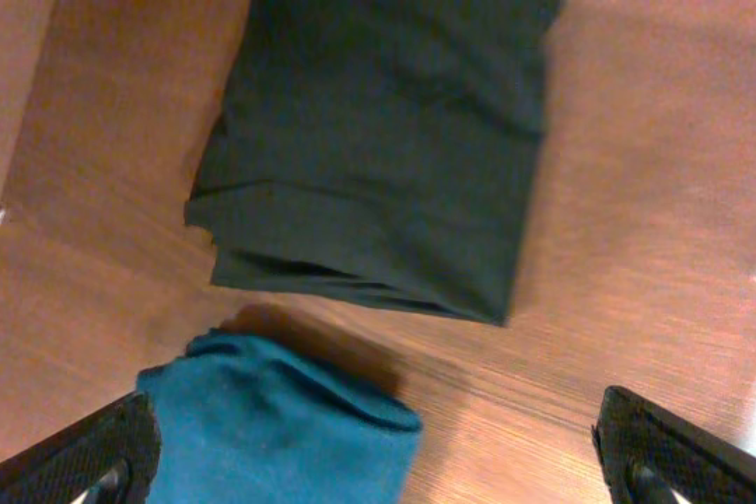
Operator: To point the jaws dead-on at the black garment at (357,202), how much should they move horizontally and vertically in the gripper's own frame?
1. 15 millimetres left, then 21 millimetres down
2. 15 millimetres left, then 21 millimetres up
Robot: 1
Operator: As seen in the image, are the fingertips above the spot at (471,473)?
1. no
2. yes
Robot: 2
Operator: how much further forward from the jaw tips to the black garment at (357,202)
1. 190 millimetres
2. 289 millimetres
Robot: 1
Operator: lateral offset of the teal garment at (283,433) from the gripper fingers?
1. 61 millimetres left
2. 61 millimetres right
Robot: 1
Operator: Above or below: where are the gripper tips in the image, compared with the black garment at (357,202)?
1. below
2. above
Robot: 1
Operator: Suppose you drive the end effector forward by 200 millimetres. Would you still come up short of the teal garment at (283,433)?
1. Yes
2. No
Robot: 2
